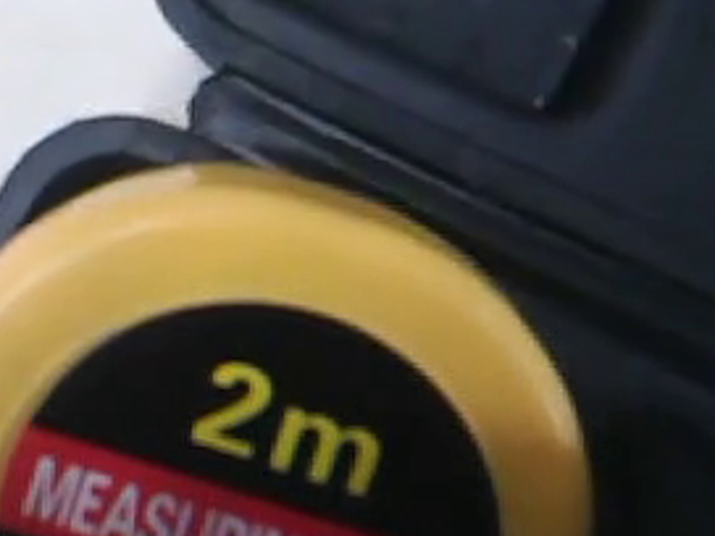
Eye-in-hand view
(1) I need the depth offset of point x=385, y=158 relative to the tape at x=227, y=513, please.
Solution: 31 millimeters.
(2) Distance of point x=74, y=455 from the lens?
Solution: 97 millimeters.
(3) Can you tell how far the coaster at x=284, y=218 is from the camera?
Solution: Not in frame.
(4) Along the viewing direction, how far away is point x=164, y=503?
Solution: 98 millimeters.
